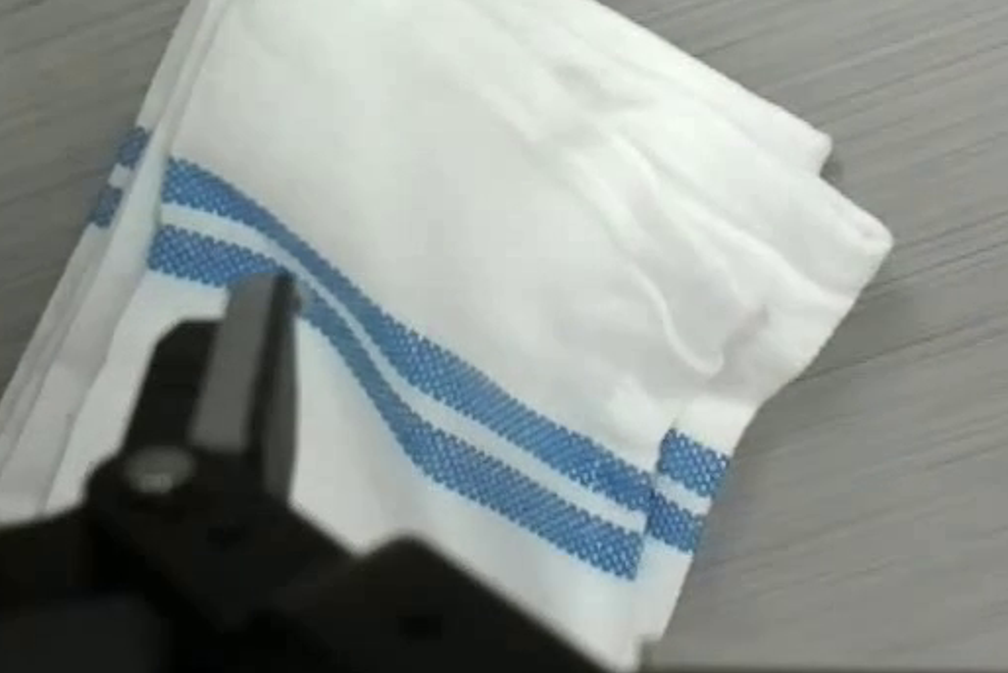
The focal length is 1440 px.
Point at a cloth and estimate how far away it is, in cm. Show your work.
Position in the image: (555, 224)
Endpoints: (114, 167), (724, 472)
Size in the image = sqrt((724 - 114)**2 + (472 - 167)**2) = 682 px
True size ~ 14.4 cm
Distance = focal length * true size / size in the image = 1440 * 14.4 / 682 = 30.4 cm
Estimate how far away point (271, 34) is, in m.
0.283
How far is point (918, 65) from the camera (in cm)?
29.8
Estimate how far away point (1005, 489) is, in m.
0.317
